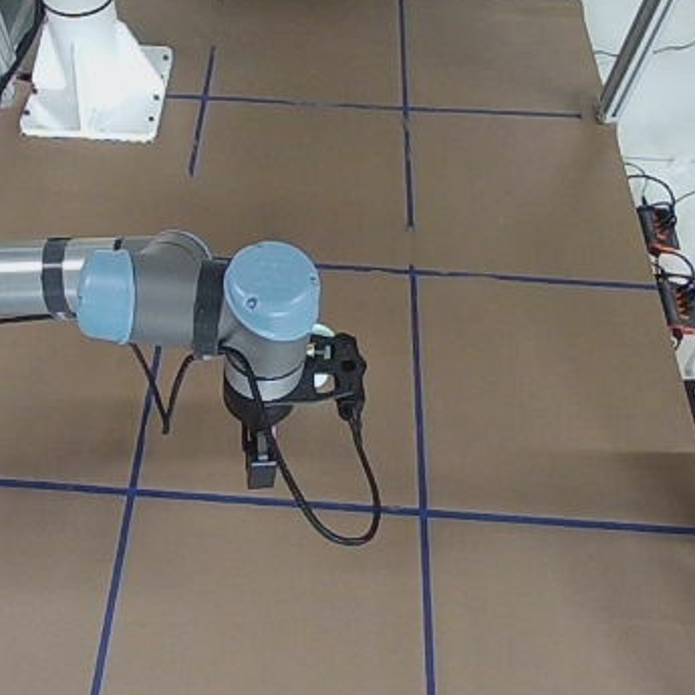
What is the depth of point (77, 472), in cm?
103.9
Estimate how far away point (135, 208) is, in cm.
131.8
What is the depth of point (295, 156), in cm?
139.4
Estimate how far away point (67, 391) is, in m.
1.112
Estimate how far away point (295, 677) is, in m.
0.895
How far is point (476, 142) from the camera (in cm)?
141.9
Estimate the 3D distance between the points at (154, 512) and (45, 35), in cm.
88.4
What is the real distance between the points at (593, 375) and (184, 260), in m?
0.779
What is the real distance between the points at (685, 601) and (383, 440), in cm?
42.5
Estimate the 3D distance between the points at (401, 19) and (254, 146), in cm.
50.7
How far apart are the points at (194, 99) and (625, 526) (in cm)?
105.8
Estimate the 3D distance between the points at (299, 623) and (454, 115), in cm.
97.7
